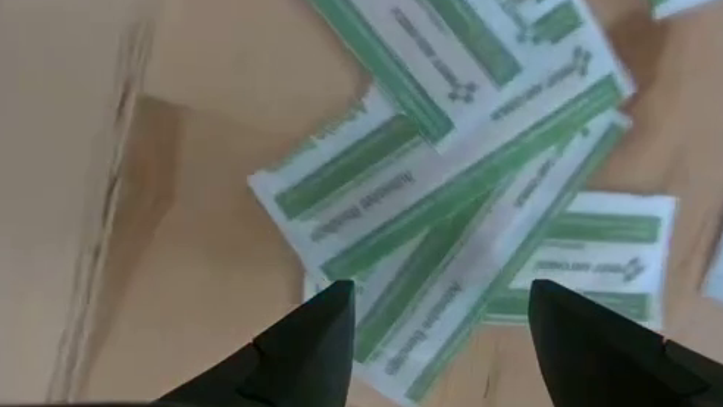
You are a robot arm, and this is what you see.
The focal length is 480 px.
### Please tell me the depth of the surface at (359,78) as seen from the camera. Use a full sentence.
The scene depth at the surface at (359,78) is 4.8 in.

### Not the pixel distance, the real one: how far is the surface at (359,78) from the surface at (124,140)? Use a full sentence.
The 3D distance between the surface at (359,78) and the surface at (124,140) comes to 3.0 in.

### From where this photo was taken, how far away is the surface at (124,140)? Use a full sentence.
The picture puts the surface at (124,140) at a depth of 5.8 in.

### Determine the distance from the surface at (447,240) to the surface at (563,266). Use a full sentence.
distance from the surface at (447,240) to the surface at (563,266) is roughly 1.2 in

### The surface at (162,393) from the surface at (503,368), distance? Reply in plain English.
Straight-line distance, the surface at (162,393) to the surface at (503,368): 4.1 in.

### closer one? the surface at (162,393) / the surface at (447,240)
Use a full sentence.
Of the surface at (162,393) and the surface at (447,240), the shallower in depth is the surface at (447,240).

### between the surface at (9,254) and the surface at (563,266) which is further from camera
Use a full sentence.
Depth comparison of the surface at (9,254) and the surface at (563,266): the farther is the surface at (9,254).

